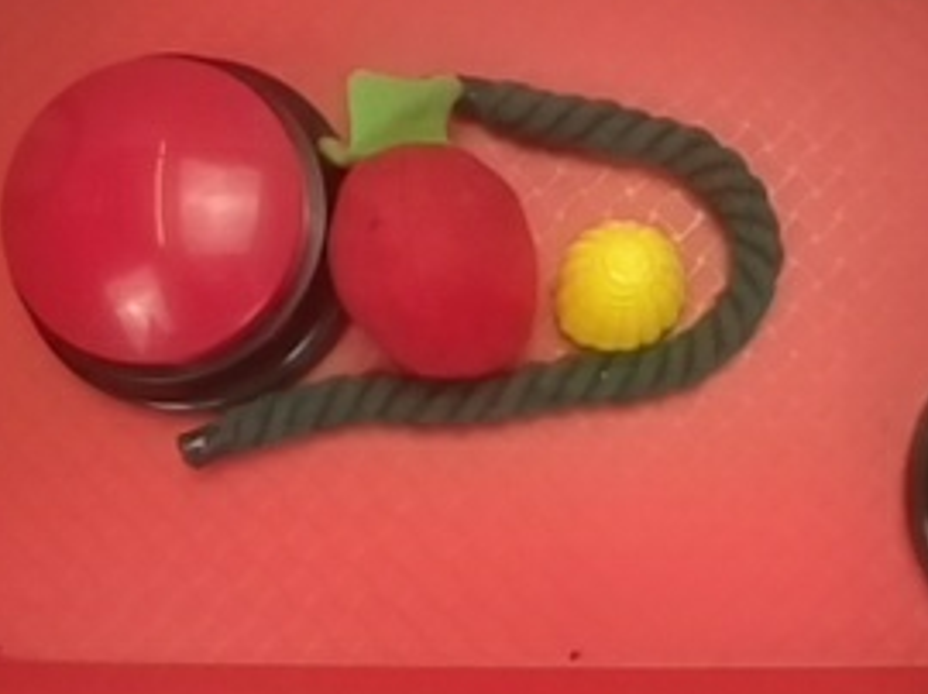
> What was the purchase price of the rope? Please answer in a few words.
Cannot tell from the photo.
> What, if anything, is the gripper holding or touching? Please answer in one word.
Nothing
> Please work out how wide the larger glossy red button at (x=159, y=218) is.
Approximately 2.9 inches
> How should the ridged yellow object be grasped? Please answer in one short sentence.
Close the gripper gently around its sides, taking care not to catch the rope beside it.
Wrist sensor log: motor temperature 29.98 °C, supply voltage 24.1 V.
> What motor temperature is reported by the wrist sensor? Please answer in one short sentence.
The reported motor temperature is 29.98 °C.
